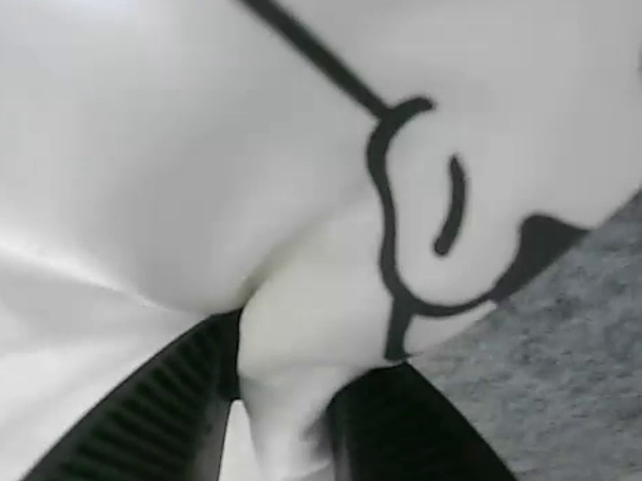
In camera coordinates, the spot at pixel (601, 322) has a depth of 143 mm.
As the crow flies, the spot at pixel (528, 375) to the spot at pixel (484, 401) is 17 mm.
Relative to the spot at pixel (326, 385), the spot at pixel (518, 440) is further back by 89 mm.
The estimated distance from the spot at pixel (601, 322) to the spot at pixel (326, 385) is 71 mm.
